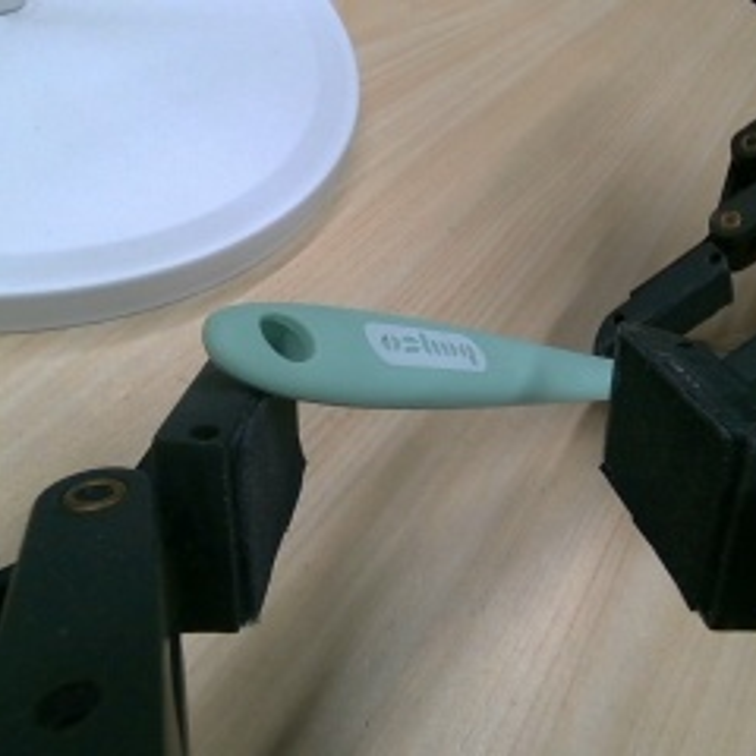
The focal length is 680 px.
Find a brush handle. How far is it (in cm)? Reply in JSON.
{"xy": [332, 354], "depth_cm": 8.7}
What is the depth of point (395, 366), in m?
0.092
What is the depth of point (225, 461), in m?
0.074
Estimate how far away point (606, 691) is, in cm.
14.7
